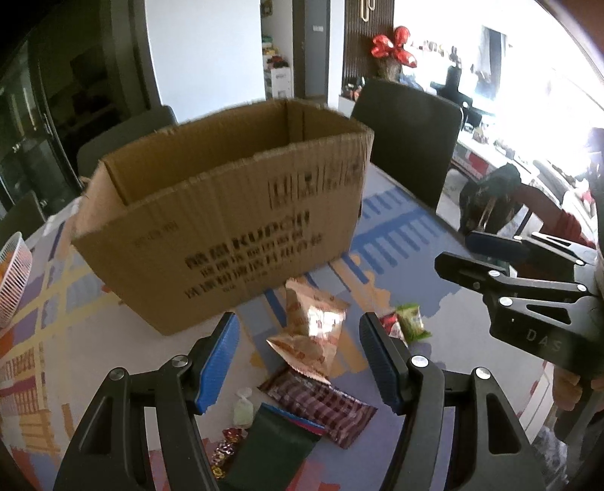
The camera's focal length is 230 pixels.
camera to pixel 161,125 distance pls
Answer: Pixel 161,125 sits about 51.9 centimetres away.
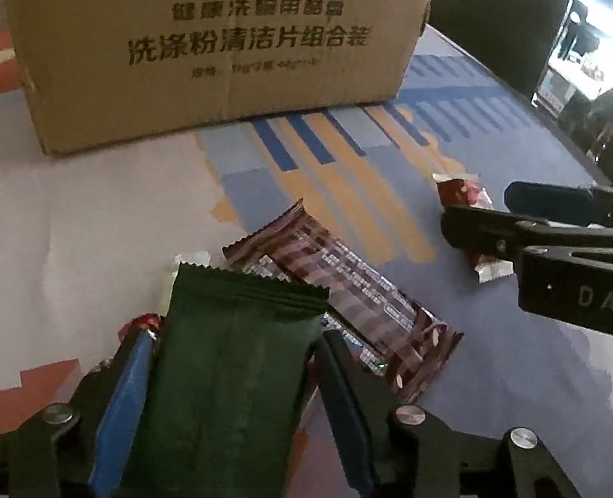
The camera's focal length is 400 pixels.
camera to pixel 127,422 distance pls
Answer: Pixel 127,422 sits about 8.0 centimetres away.
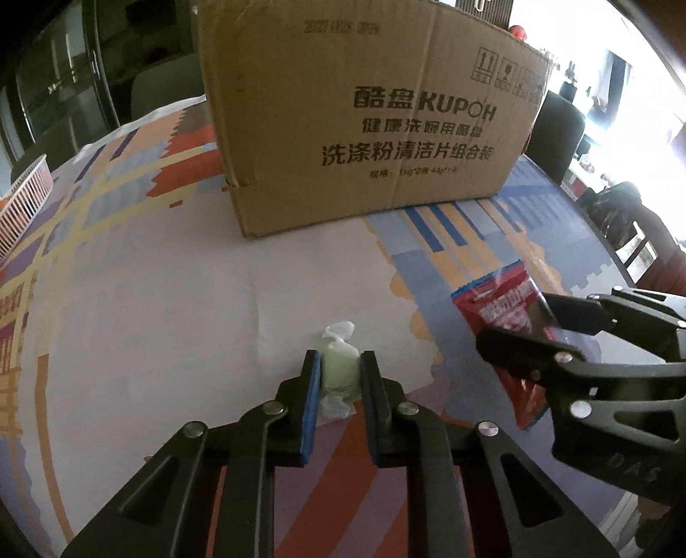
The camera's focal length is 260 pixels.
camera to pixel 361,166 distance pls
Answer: Pixel 361,166 sits about 14.0 centimetres away.
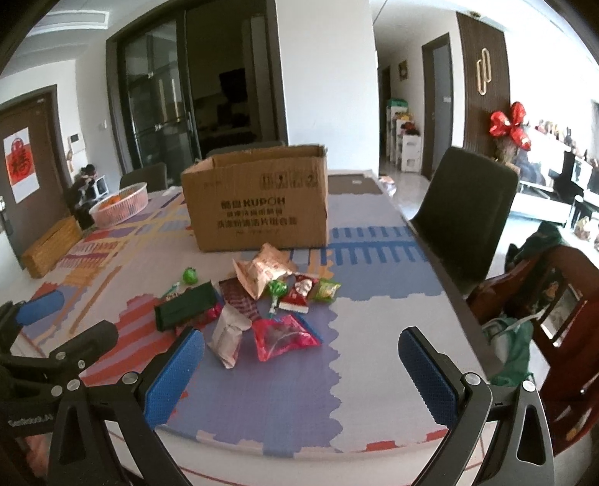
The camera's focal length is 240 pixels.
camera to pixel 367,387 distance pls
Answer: Pixel 367,387 sits about 18.4 centimetres away.
